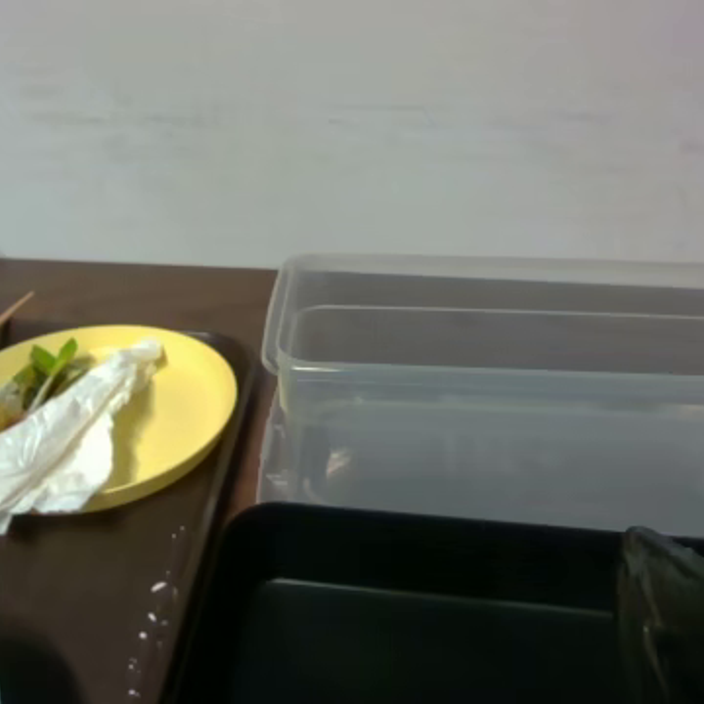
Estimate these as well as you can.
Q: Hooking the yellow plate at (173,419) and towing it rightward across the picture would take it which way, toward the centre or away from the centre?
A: Toward the centre
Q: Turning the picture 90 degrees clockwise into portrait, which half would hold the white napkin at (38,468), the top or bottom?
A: Top
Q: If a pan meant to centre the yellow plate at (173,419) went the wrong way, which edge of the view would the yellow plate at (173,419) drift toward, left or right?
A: Left
